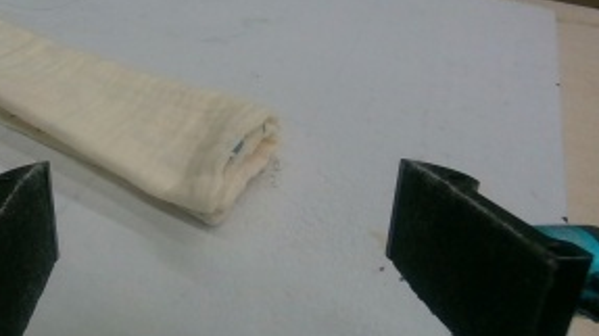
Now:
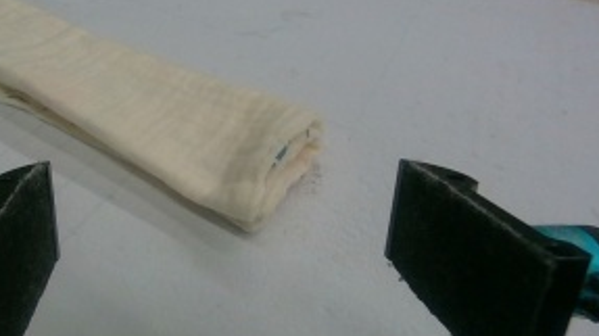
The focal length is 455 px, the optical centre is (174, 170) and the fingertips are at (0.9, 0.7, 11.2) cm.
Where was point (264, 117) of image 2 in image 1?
[222, 115]
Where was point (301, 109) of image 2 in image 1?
[258, 106]
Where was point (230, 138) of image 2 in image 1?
[191, 136]
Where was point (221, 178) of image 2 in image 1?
[183, 174]
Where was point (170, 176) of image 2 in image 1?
[133, 174]
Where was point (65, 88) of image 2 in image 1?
[30, 95]
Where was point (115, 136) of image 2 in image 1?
[80, 139]
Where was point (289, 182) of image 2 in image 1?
[248, 176]
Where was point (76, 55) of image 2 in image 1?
[41, 64]
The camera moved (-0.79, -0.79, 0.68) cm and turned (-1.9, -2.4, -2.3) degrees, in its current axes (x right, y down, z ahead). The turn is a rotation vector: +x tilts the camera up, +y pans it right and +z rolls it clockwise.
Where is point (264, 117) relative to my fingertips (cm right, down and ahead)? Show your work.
Same point in image 1: (222, 115)
Lens distortion: small
With the camera's turn undone = (222, 115) rotated by (1.9, 2.4, 2.3) degrees = (244, 102)
Parallax in x = 244 - 264 = -20 px
Pixels from centre = 244 - 174 = 70 px
Depth = (focal length × move right - pixels from centre × move ahead) / parallax = (455 × (-0.79) - 70 × 0.68) / (-20) = (-359.45 - 47.6) / (-20) = -407.05 / (-20) = 20.4 cm
Right of the camera = (x - centre x) × depth / focal length = (264 - 174) × 20.4 / 455 = 4.0 cm
Down from the camera = (y - centre y) × depth / focal length = (117 - 170) × 20.4 / 455 = -2.4 cm
Offset = (right, down, depth) - fingertips = (4.0, -2.4, 20.4) - (0.9, 0.7, 11.2) = (3.1, -3.1, 9.2) cm
Between the fingers? no
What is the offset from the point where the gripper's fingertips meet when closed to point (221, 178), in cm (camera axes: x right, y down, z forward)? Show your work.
Same point in image 1: (183, 174)
Lens distortion: small
With the camera's turn undone = (183, 174) rotated by (1.9, 2.4, 2.3) degrees = (202, 160)
Parallax in x = 202 - 221 = -19 px
Pixels from centre = 202 - 174 = 28 px
Depth = (focal length × move right - pixels from centre × move ahead) / parallax = (455 × (-0.79) - 28 × 0.68) / (-19) = (-359.45 - 19.04) / (-19) = -378.49 / (-19) = 19.9 cm
Right of the camera = (x - centre x) × depth / focal length = (221 - 174) × 19.9 / 455 = 2.1 cm
Down from the camera = (y - centre y) × depth / focal length = (178 - 170) × 19.9 / 455 = 0.3 cm
Offset = (right, down, depth) - fingertips = (2.1, 0.3, 19.9) - (0.9, 0.7, 11.2) = (1.2, -0.4, 8.7) cm
Between the fingers? no
